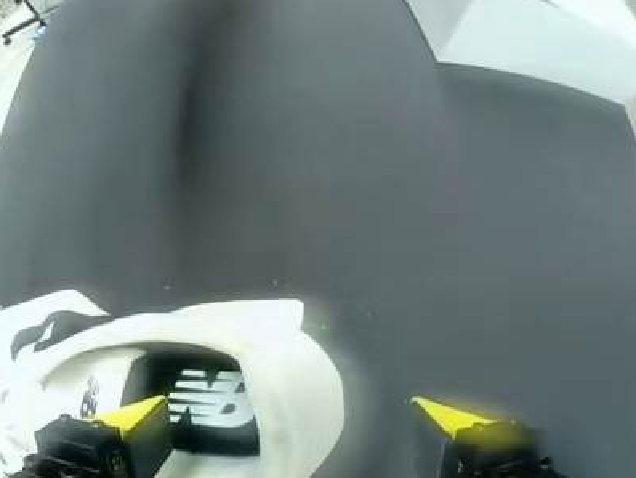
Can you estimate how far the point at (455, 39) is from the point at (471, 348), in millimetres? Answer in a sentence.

The segment joining the point at (471, 348) and the point at (455, 39) has a length of 229 millimetres.

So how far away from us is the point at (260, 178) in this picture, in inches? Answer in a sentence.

The range from the camera to the point at (260, 178) is 8.4 inches.

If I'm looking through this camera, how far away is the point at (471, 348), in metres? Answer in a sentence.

From the viewpoint of this photo, the point at (471, 348) is 0.199 metres away.

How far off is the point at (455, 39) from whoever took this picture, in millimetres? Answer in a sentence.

Seen from the camera, the point at (455, 39) lies at a depth of 216 millimetres.

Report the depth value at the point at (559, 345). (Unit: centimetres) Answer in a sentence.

The point at (559, 345) lies at roughly 20.3 centimetres from the camera.

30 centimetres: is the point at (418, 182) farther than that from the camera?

no

